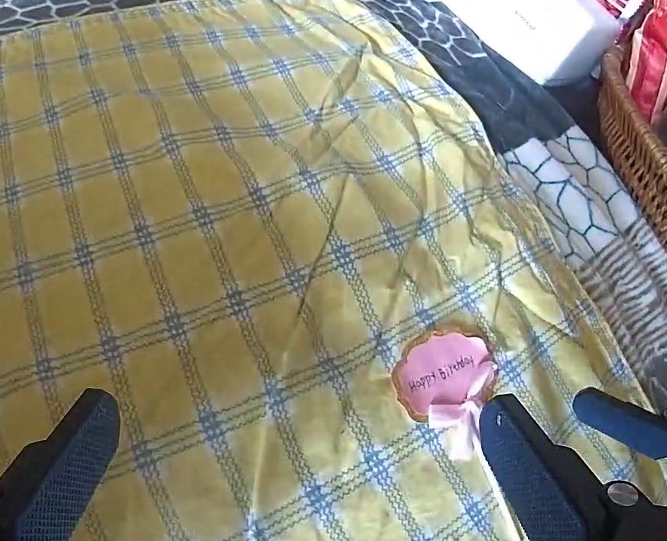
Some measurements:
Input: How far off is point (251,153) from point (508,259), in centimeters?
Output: Straight line: 15.6 centimeters.
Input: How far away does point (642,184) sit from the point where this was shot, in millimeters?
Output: Roughly 309 millimeters from the viewpoint.
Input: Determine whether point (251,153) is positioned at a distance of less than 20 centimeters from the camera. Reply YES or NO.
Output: NO
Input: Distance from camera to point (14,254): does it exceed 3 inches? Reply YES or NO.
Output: YES
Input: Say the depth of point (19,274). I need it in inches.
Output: About 6.7 inches.
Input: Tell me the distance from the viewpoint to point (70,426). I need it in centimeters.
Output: It's roughly 8.4 centimeters from the lens.
